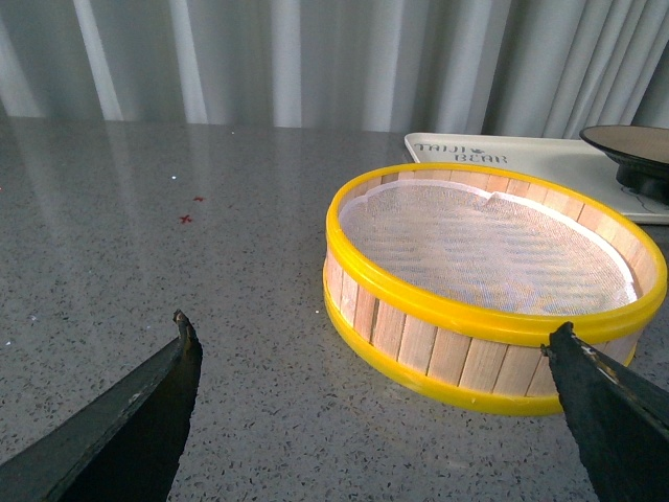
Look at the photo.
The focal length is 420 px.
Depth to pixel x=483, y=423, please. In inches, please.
9 inches
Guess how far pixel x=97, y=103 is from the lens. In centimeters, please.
69 centimeters
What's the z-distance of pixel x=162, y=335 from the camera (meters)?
0.27 meters
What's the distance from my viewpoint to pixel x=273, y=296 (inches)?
12 inches
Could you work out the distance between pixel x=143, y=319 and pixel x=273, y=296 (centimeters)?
9 centimeters
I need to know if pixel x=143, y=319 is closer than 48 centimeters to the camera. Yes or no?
yes
